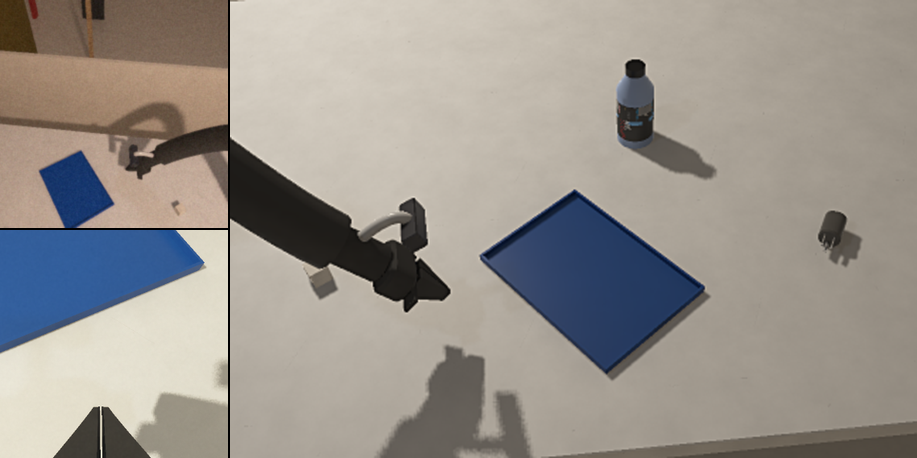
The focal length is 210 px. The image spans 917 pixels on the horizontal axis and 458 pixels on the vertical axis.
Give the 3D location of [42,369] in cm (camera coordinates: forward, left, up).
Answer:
(17.1, 6.0, -2.2)

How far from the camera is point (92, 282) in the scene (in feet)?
0.708

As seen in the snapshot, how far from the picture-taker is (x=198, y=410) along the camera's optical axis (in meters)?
0.181

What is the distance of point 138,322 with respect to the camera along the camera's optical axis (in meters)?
0.208

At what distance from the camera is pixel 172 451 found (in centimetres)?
16.3

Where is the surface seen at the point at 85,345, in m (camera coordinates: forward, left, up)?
(0.188, 0.026, -0.002)

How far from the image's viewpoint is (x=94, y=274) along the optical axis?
22.1 centimetres

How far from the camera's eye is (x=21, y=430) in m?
0.149

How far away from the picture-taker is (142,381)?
183 millimetres

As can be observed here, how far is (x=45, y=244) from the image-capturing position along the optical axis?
226 millimetres

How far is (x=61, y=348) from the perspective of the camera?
0.182 m
